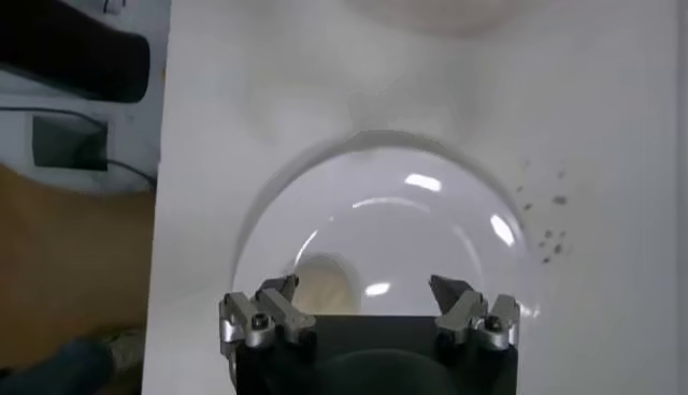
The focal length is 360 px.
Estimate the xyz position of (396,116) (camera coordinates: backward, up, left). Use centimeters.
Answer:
(-39.5, 9.4, -5.3)

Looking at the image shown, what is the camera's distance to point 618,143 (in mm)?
422

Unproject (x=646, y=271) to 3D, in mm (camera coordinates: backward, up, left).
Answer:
(-420, -83, -355)

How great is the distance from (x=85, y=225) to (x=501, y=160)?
1.175 m

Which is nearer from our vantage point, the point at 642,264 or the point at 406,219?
the point at 406,219

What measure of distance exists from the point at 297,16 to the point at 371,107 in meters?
0.129

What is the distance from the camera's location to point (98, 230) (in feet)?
3.501

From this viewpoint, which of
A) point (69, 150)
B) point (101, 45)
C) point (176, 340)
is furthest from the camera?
point (69, 150)

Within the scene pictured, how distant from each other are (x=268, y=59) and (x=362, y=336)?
1.067 ft

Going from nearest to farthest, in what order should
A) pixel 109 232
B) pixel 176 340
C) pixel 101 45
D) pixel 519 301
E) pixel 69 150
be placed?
1. pixel 176 340
2. pixel 519 301
3. pixel 101 45
4. pixel 69 150
5. pixel 109 232

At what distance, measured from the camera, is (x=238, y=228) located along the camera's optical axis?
37.1cm

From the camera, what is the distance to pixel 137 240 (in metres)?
1.076

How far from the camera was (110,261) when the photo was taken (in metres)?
1.068

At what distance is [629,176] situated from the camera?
0.422 m

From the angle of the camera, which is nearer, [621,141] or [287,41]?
[287,41]

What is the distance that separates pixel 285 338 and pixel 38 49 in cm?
83.6

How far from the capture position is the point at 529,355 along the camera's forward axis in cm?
40.0

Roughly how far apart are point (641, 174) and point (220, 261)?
496 mm

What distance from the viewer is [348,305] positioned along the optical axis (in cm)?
34.6

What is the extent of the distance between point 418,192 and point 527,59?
0.686 feet

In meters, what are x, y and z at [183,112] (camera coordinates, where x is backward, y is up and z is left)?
(-0.371, 0.094, 0.172)

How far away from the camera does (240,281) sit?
350 mm
